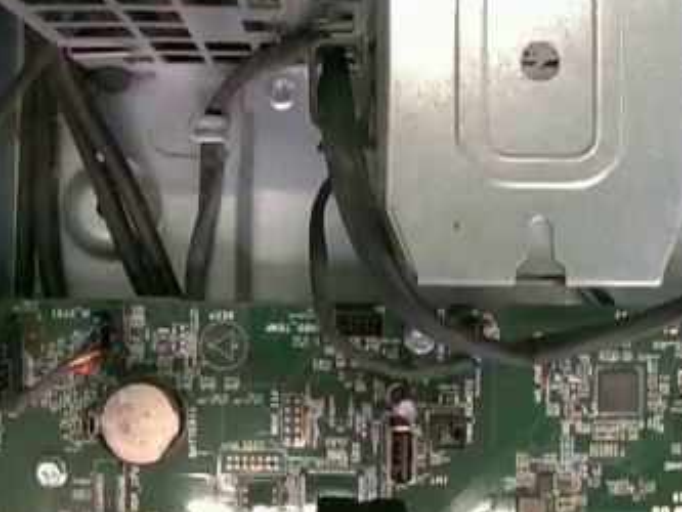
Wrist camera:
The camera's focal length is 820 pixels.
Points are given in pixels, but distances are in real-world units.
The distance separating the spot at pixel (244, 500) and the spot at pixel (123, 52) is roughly 4.6 inches.
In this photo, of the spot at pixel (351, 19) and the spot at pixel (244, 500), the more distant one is the spot at pixel (244, 500).
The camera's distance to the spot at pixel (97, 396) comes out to 8.2 inches.
